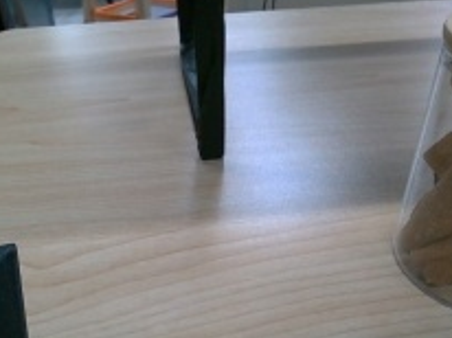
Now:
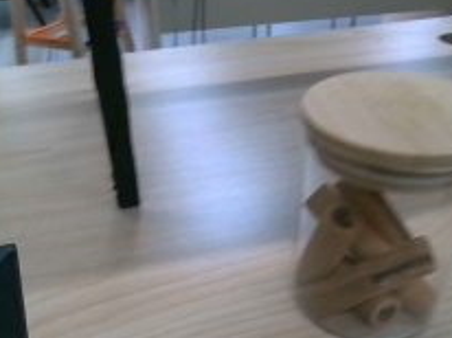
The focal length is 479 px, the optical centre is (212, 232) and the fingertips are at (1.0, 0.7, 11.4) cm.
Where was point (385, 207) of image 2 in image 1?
out of view
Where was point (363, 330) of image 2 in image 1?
out of view
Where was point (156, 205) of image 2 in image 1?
[240, 158]
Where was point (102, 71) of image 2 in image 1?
[196, 4]
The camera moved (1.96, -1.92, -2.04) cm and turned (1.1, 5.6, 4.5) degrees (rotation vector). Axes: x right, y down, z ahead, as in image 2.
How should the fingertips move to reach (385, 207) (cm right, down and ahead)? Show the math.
In image 1: out of view, so can't triangulate
Estimated depth ≈ 16.2 cm
Right of the camera = (x - centre x) · depth / focal length = (385 - 212) · 16.2 / 479 = 5.9 cm
Down from the camera = (y - centre y) · depth / focal length = (207 - 232) · 16.2 / 479 = -0.8 cm
From the fingertips = (right, down, depth) - fingertips = (5.9, -0.8, 16.2) - (1.0, 0.7, 11.4) = (4.9, -1.5, 4.8) cm
Would closing now pinch that exact spot? no
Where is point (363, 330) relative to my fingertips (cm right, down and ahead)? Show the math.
In image 1: out of view, so can't triangulate
Estimated depth ≈ 19.2 cm
Right of the camera = (x - centre x) · depth / focal length = (363 - 212) · 19.2 / 479 = 6.1 cm
Down from the camera = (y - centre y) · depth / focal length = (330 - 232) · 19.2 / 479 = 3.9 cm
From the fingertips = (right, down, depth) - fingertips = (6.1, 3.9, 19.2) - (1.0, 0.7, 11.4) = (5.1, 3.2, 7.8) cm
Would closing now pinch that exact spot? no
